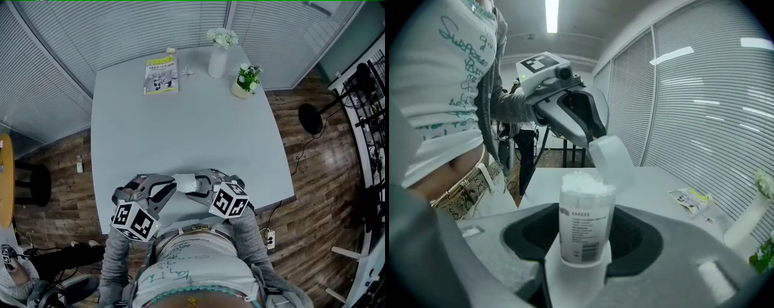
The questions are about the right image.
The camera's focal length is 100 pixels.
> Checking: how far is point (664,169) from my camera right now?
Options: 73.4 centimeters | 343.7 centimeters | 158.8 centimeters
73.4 centimeters
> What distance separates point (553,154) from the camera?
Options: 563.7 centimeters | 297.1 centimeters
297.1 centimeters
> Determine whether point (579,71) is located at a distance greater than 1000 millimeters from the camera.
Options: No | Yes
Yes
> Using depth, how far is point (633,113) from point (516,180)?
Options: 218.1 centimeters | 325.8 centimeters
218.1 centimeters
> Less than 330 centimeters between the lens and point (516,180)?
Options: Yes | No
Yes
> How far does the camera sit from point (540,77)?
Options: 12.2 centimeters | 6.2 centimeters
12.2 centimeters
